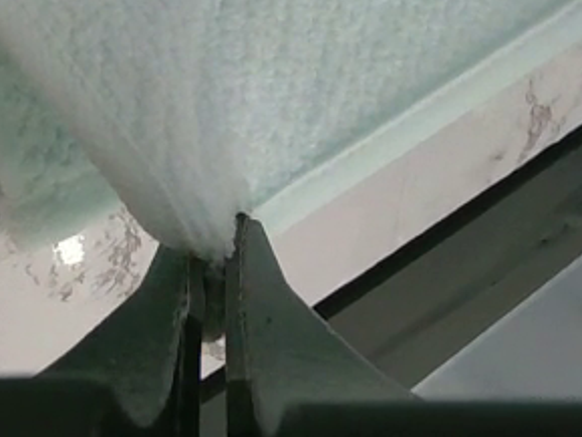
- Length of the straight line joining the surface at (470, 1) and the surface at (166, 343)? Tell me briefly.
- About 13.4 cm.
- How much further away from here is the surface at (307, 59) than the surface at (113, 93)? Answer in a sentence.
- The surface at (307, 59) sits 3.0 cm further back.
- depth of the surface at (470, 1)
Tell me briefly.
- Looks like 19.1 cm.
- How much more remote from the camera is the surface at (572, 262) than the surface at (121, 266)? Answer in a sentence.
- The gap is 26.5 cm.
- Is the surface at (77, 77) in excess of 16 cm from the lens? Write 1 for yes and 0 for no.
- 0
